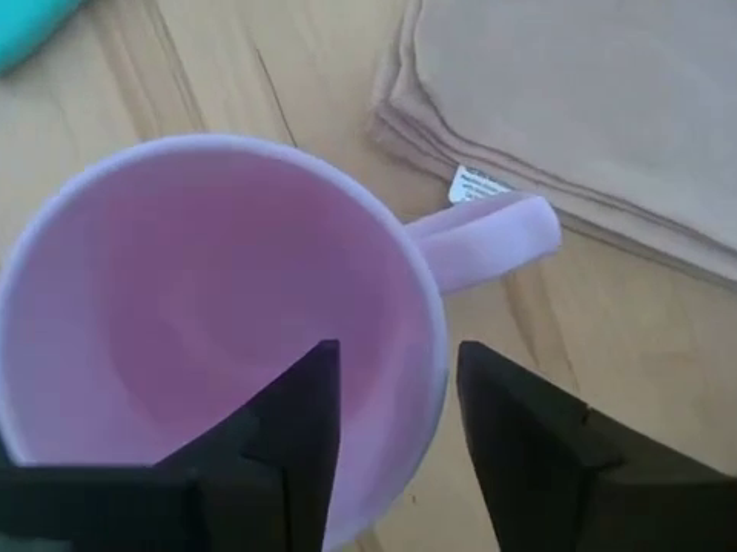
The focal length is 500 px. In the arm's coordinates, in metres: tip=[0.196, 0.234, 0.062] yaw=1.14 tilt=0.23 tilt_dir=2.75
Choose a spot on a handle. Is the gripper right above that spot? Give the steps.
Handle: pixel (487, 244)
Going straight down, the gripper lands at: (405, 355)
Offset right in the picture ≈ 0.016 m
Offset up in the picture ≈ 0.024 m
Picture right, in the arm's axes = (cos(yaw), sin(yaw)) = (cos(1.14), sin(1.14)) = (0.418, 0.909)
Picture up, in the arm's axes = (-sin(yaw), cos(yaw)) = (-0.909, 0.418)
Move = offset right × picture right + offset up × picture up = 0.016 × (0.418, 0.909) + 0.024 × (-0.909, 0.418) = (-0.015, 0.025) m
Goal = tip + move = (0.196, 0.234) + (-0.015, 0.025) = (0.181, 0.259) m
Distance to move = √((-0.015)² + 0.025²) = 0.029 m
Lined up (within 0.02 m)? 0.029 ≥ 0.02, so no
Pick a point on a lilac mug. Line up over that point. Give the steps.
Lilac mug: pixel (203, 307)
Going straight down, the gripper lands at: (405, 355)
Offset right in the picture ≈ -0.057 m
Offset up in the picture ≈ 0.002 m
Picture right, in the arm's axes = (cos(yaw), sin(yaw)) = (cos(1.14), sin(1.14)) = (0.418, 0.909)
Picture up, in the arm's axes = (-sin(yaw), cos(yaw)) = (-0.909, 0.418)
Move = offset right × picture right + offset up × picture up = -0.057 × (0.418, 0.909) + 0.002 × (-0.909, 0.418) = (-0.026, -0.051) m
Goal = tip + move = (0.196, 0.234) + (-0.026, -0.051) = (0.170, 0.183) m
Distance to move = √((-0.026)² + (-0.051)²) = 0.057 m
Lined up to begin with (within 0.02 m)? 0.057 ≥ 0.02, so no
